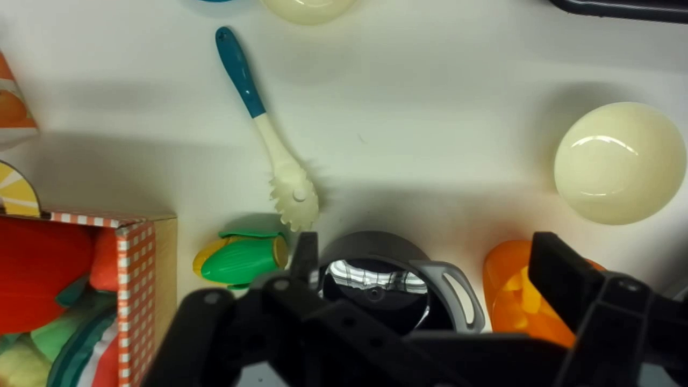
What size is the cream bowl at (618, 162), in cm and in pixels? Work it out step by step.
True size ~ 7.8 cm
Opposite edges: (578, 121), (663, 206)
Apparent size = sqrt((663 - 578)**2 + (206 - 121)**2) = 120 px
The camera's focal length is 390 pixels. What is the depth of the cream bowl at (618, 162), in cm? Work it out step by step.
Depth = focal length * true size / apparent size = 390 * 7.8 / 120 = 25.4 cm
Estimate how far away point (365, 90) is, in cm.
30.1
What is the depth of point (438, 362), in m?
0.08
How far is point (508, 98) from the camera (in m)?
0.29
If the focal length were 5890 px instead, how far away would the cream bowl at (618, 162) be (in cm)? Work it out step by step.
Depth = focal length * true size / apparent size = 5890 * 7.8 / 120 = 382.9 cm
